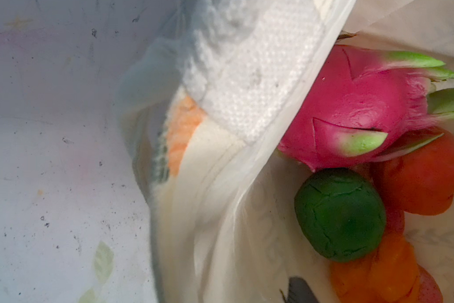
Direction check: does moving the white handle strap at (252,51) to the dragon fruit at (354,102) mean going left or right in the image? right
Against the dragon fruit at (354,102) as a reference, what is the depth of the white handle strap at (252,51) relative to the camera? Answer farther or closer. closer
